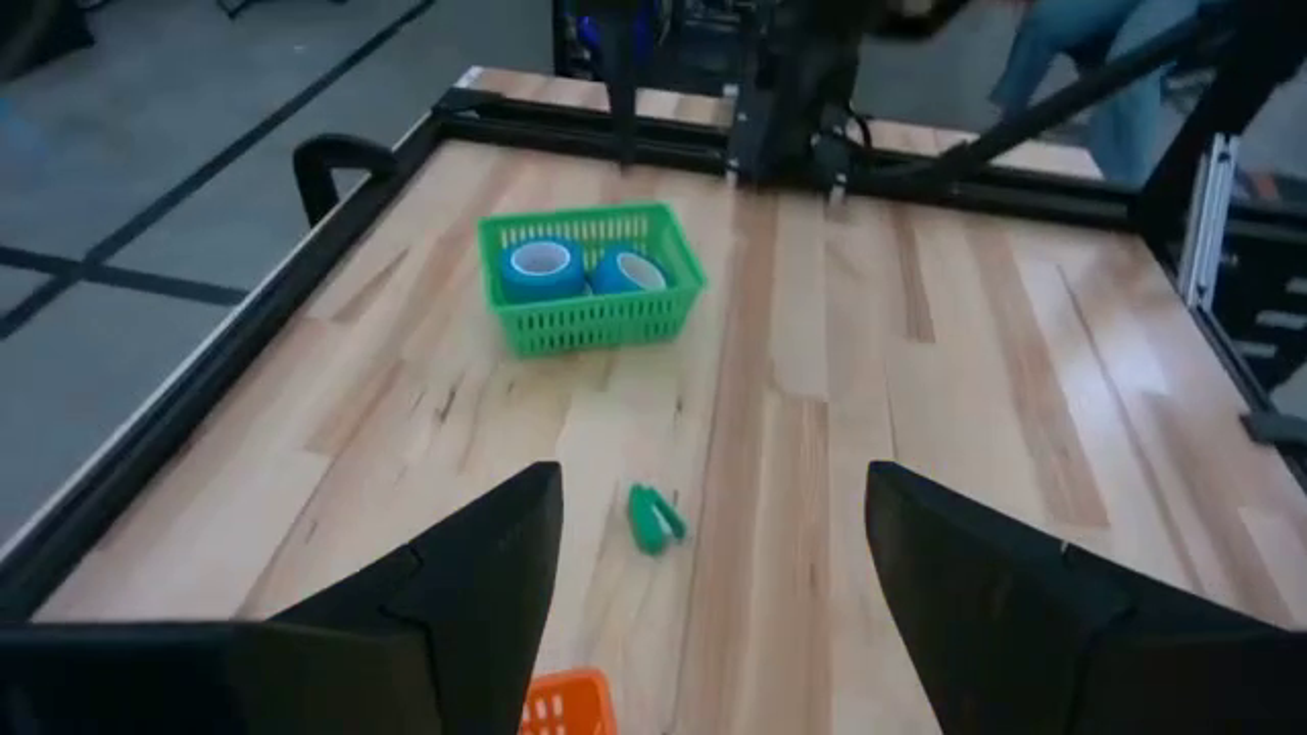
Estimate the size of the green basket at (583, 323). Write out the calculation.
Actual span ≈ 15.3 cm
Opposite edges: (487, 289), (699, 263)
Span in the image = √((699 - 487)² + (289 - 263)²) = 214 px
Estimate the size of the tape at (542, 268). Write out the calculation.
Actual span ≈ 5.8 cm
Opposite edges: (501, 270), (583, 270)
Span in the image = 583 - 501 = 82 px
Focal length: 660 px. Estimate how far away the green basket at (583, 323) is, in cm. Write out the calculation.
Depth = focal length × actual span / span in the image = 660 × 15.3 / 214 = 47.2 cm
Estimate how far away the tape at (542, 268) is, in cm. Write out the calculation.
Depth = focal length × actual span / span in the image = 660 × 5.8 / 82 = 46.7 cm
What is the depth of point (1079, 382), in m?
0.500
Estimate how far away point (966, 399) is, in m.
0.480
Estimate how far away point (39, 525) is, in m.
0.346
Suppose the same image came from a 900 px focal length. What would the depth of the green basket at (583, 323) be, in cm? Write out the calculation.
Depth = focal length × actual span / span in the image = 900 × 15.3 / 214 = 64.3 cm
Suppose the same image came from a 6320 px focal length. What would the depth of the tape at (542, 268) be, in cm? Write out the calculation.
Depth = focal length × actual span / span in the image = 6320 × 5.8 / 82 = 447.0 cm
